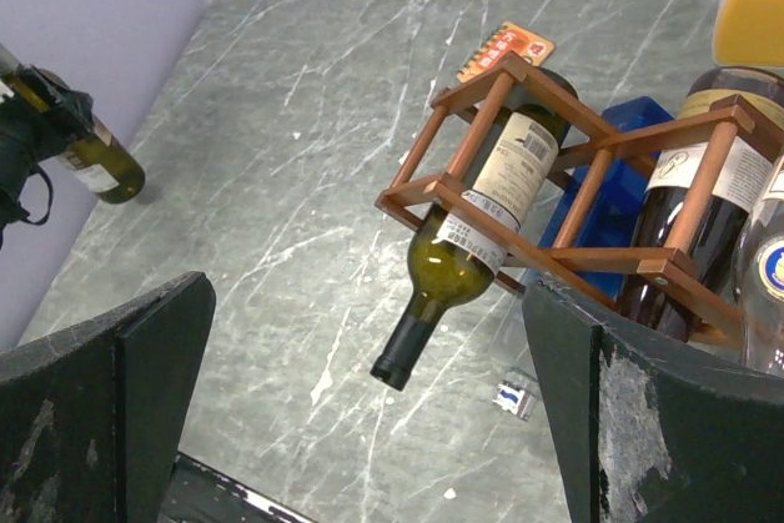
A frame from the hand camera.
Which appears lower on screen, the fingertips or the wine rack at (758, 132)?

The fingertips.

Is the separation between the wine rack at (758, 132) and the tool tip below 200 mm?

No.

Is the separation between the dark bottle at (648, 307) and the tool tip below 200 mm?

No.

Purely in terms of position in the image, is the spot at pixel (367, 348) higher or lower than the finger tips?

Lower.

